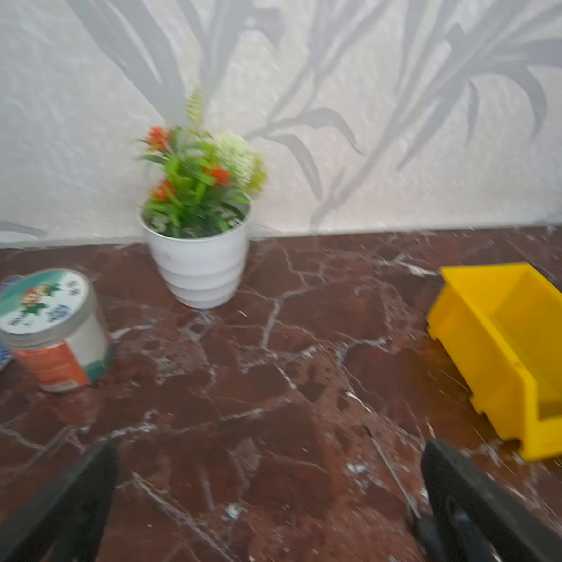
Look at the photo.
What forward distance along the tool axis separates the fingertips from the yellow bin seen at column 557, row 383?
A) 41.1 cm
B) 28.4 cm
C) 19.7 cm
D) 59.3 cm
C
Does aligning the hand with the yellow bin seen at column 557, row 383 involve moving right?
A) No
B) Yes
B
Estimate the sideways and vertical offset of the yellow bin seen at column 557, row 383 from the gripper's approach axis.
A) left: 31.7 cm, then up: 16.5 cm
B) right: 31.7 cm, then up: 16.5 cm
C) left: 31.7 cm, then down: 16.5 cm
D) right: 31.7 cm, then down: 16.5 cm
D
